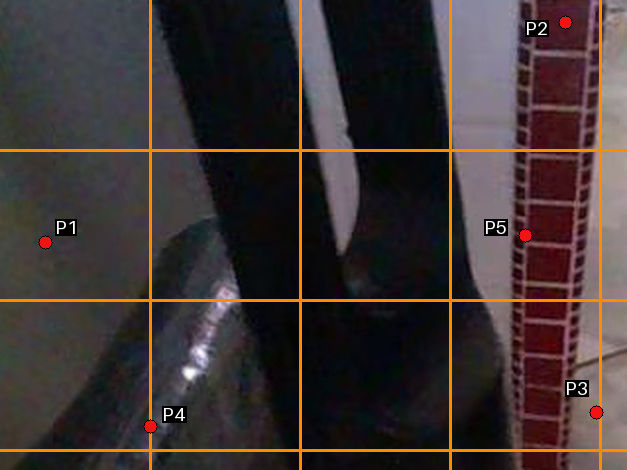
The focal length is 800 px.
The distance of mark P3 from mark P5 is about 0.405 m.
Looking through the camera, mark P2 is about 0.673 m away.
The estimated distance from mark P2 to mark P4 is 0.677 m.
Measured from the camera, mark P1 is 0.547 m away.
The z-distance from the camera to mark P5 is 0.796 m.
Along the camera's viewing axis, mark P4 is 0.066 m out.
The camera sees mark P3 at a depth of 1.064 m.
